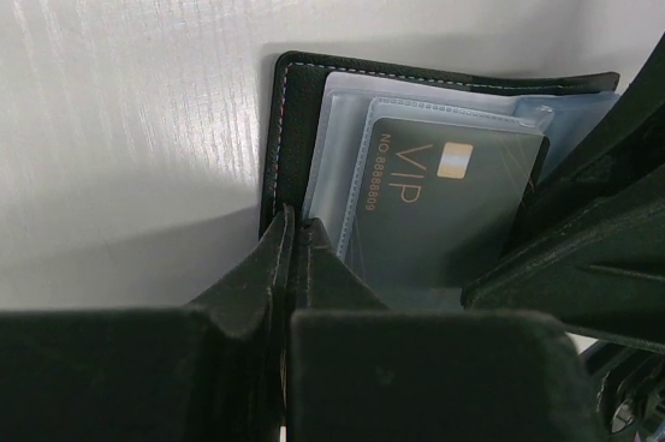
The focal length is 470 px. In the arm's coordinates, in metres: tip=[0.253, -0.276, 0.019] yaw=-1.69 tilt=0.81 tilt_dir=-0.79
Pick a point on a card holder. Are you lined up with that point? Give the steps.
Card holder: pixel (301, 76)
Going straight down, the gripper lands at: (294, 222)
Error right in the image ≈ -0.001 m
Error up in the image ≈ 0.047 m
Image right, in the arm's axes = (cos(yaw), sin(yaw)) = (cos(-1.69), sin(-1.69)) = (-0.119, -0.993)
Image up, in the arm's axes = (-sin(yaw), cos(yaw)) = (0.993, -0.119)
Move = error right × image right + error up × image up = -0.001 × (-0.119, -0.993) + 0.047 × (0.993, -0.119) = (0.047, -0.005) m
Goal = tip + move = (0.253, -0.276) + (0.047, -0.005) = (0.300, -0.281) m
Length of the move = √(0.047² + (-0.005)²) = 0.047 m
Lined up (within 0.02 m)? 0.047 ≥ 0.02, so no
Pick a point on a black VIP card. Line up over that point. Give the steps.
Black VIP card: pixel (445, 186)
Going straight down, the gripper lands at: (294, 222)
Error right in the image ≈ 0.034 m
Error up in the image ≈ 0.015 m
Image right, in the arm's axes = (cos(yaw), sin(yaw)) = (cos(-1.69), sin(-1.69)) = (-0.119, -0.993)
Image up, in the arm's axes = (-sin(yaw), cos(yaw)) = (0.993, -0.119)
Move = error right × image right + error up × image up = 0.034 × (-0.119, -0.993) + 0.015 × (0.993, -0.119) = (0.011, -0.036) m
Goal = tip + move = (0.253, -0.276) + (0.011, -0.036) = (0.264, -0.312) m
Length of the move = √(0.011² + (-0.036)²) = 0.038 m
Lined up before the move (within 0.02 m)? 0.038 ≥ 0.02, so no
